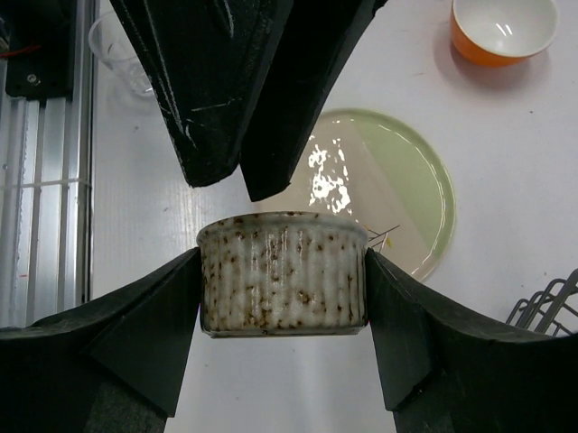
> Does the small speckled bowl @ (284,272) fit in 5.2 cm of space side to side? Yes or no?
yes
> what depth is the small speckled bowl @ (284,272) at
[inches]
Its depth is about 4.5 in.
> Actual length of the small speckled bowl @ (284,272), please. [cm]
around 5.7 cm
